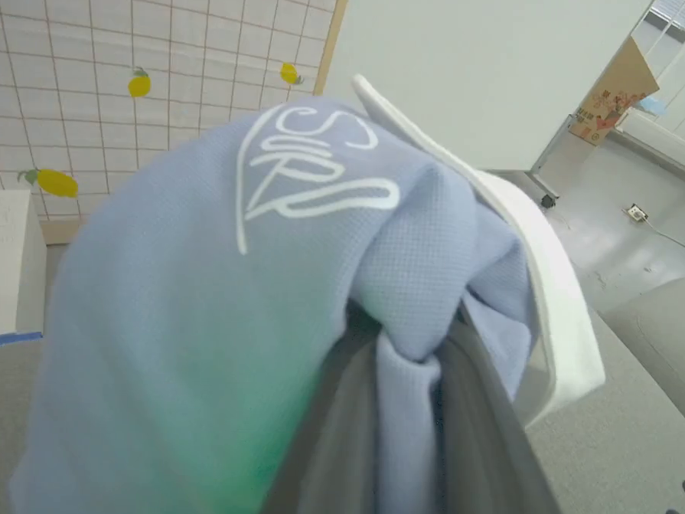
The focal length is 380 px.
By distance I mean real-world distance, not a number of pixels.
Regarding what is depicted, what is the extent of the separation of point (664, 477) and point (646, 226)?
2.57 metres

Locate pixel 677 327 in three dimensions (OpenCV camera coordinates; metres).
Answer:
(0.721, 0.156, 0.701)

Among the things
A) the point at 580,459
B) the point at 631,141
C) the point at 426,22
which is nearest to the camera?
the point at 580,459

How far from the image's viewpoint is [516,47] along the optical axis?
1054 millimetres

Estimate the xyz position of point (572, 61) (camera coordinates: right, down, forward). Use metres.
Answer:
(0.820, -0.702, 1.187)

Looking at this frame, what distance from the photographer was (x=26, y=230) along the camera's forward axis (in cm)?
63.8

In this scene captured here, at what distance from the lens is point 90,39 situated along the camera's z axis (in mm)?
544

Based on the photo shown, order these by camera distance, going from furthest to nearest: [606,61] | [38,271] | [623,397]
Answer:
1. [606,61]
2. [38,271]
3. [623,397]

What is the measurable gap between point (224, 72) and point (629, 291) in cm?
201.7

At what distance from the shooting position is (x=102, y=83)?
59.3cm

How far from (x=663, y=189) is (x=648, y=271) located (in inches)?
59.40

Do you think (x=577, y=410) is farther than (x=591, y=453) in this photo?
Yes

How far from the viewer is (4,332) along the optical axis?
0.52 metres

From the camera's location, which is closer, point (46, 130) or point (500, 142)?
point (46, 130)

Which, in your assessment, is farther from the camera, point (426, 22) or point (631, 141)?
point (631, 141)

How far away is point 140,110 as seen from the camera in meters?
0.64

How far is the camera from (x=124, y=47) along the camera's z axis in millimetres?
565

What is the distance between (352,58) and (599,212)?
194.5cm

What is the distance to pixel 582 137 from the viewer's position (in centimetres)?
256.8

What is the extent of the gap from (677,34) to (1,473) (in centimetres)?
428.2

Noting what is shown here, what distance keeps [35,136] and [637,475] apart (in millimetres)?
954

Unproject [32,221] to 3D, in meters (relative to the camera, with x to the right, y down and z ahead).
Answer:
(-0.517, -0.060, 0.677)

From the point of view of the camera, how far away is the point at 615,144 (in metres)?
2.94
